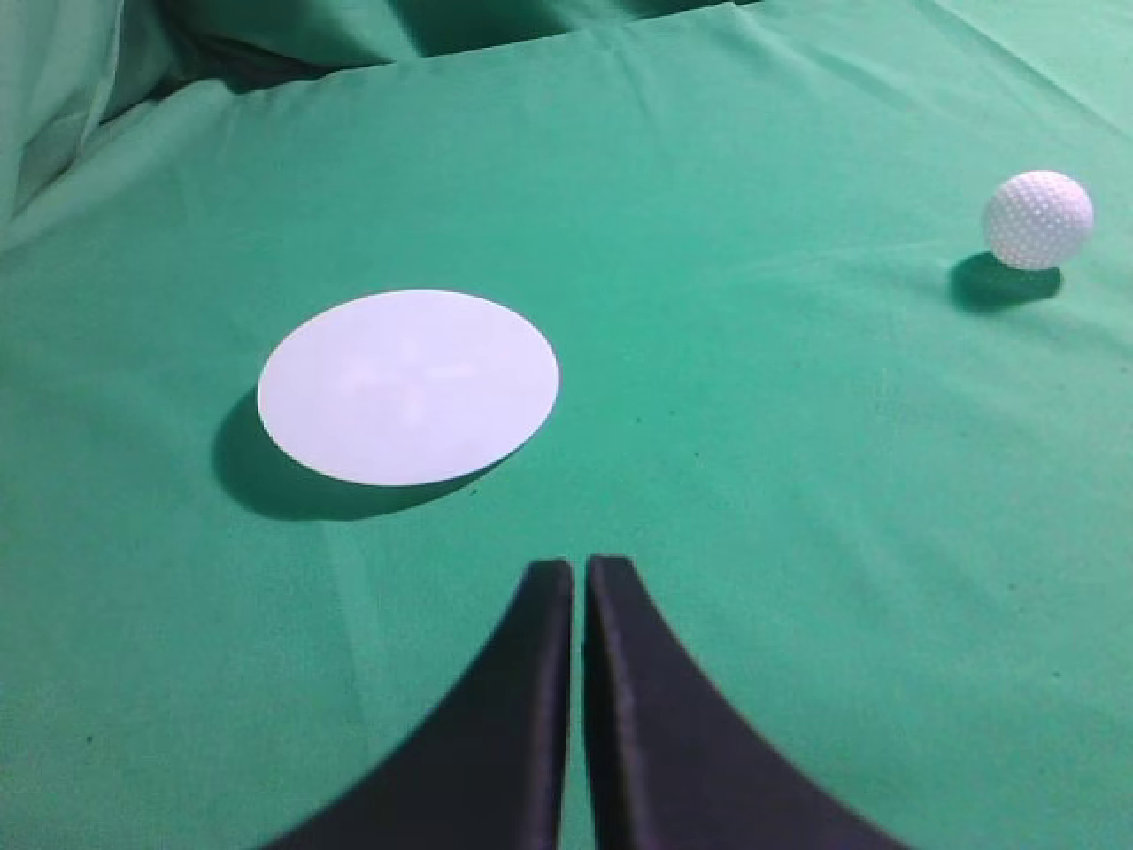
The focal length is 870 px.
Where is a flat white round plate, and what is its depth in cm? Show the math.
Pixel: (409, 386)
Endpoints: (257, 398), (560, 377)
Apparent size = √((560 − 257)² + (398 − 377)²) = 304 px
Actual size ≈ 11.9 cm
Depth = focal length × actual size ÷ apparent size = 870 × 11.9 ÷ 304 = 34.1 cm
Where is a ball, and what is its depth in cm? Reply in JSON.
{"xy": [1038, 220], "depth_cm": 34.5}
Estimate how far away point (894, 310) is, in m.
0.36
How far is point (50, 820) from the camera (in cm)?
23.3
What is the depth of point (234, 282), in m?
0.44
